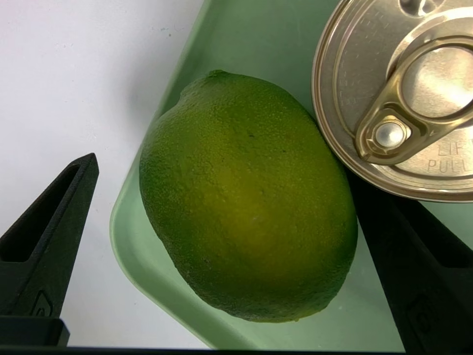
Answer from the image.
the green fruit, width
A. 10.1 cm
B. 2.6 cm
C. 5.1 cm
C. 5.1 cm
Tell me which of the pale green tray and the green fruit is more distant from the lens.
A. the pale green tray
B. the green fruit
A. the pale green tray
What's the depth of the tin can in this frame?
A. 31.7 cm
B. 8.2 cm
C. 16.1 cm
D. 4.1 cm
B. 8.2 cm
